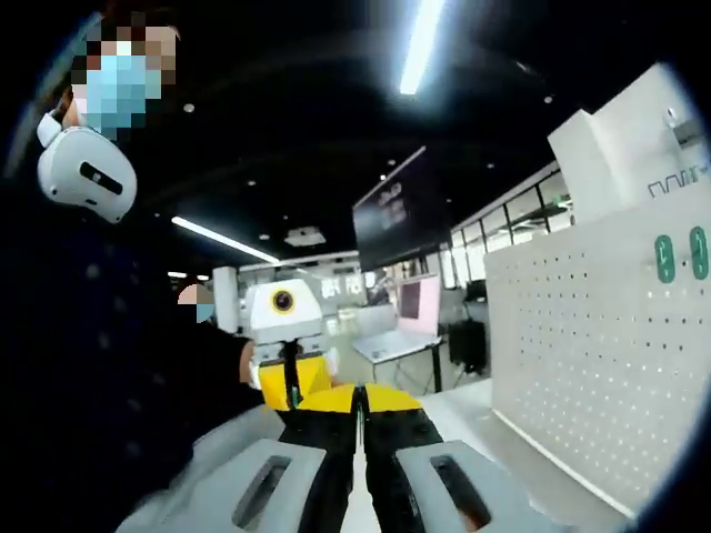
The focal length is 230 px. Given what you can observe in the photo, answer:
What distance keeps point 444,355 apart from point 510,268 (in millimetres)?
2974

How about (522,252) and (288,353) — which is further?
(522,252)

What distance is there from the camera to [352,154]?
2510 millimetres

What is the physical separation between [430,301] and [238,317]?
6852 millimetres

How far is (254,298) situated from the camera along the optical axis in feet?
0.76

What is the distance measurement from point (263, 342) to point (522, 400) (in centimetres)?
44.8

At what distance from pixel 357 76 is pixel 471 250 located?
499.0 centimetres

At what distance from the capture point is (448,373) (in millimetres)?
2416

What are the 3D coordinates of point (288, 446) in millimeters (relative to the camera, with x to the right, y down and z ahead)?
(-21, 50, 52)

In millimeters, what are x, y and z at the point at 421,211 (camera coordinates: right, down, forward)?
(201, -206, 726)

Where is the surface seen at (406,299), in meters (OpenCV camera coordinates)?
(0.207, 0.108, 1.035)

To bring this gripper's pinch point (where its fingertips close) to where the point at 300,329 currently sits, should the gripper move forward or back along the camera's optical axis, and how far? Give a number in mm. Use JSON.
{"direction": "forward", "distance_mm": 105}

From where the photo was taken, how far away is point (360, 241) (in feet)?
3.74

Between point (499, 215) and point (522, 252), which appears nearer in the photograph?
point (522, 252)

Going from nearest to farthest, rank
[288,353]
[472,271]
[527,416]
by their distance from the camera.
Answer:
[288,353] → [527,416] → [472,271]

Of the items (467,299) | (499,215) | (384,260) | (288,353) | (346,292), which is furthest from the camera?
(346,292)

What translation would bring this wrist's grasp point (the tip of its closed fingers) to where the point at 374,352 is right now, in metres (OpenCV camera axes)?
(0.043, 0.218, 0.672)

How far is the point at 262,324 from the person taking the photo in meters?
0.22

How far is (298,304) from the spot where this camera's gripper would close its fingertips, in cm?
13.4

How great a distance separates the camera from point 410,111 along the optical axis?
1886mm

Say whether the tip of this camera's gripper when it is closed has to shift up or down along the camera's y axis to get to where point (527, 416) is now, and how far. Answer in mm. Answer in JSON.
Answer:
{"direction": "down", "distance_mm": 208}

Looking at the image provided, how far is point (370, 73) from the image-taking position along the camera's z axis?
1.39m

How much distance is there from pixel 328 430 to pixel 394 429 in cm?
2.2

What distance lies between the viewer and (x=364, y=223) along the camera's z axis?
1.08 meters

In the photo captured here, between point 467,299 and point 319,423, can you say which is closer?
point 319,423

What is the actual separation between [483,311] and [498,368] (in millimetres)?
2110

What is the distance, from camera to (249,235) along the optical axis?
453.1 cm
